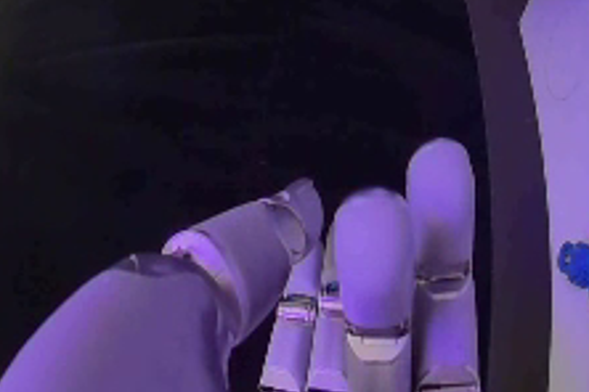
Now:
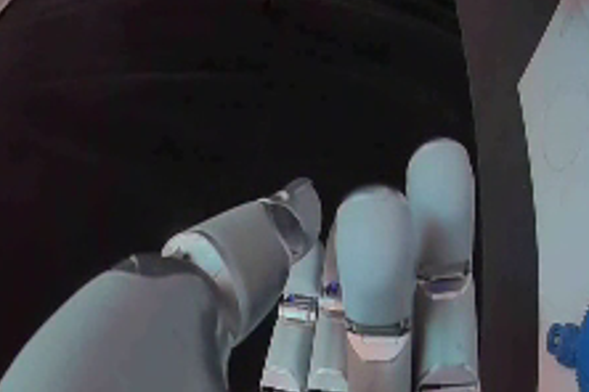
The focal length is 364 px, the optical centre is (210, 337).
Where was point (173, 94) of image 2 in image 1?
[174, 60]
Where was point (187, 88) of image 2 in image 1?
[187, 54]
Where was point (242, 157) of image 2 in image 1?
[246, 117]
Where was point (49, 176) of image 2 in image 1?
[52, 151]
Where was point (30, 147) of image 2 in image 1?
[32, 125]
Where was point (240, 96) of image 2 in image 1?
[241, 58]
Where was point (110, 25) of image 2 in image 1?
out of view
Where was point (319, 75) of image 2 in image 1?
[320, 32]
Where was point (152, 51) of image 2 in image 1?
[150, 21]
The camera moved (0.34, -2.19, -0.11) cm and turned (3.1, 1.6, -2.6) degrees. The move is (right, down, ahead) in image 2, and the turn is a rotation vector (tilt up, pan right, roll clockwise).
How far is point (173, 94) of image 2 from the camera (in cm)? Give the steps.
Match in image 1: (174, 60)
Lens distortion: too large to triangulate
Depth by eye ≈ 78.2 cm
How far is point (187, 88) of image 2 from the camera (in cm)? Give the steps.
Match in image 1: (187, 54)
Lens distortion: too large to triangulate
Depth by eye ≈ 77.8 cm
